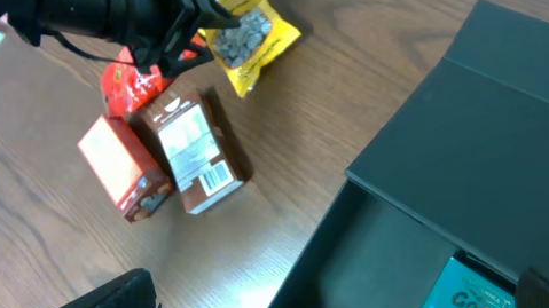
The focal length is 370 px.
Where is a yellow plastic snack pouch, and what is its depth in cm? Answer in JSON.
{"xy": [248, 46], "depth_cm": 46.3}
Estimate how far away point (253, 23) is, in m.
0.468
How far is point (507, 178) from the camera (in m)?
0.317
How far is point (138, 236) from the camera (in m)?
0.498
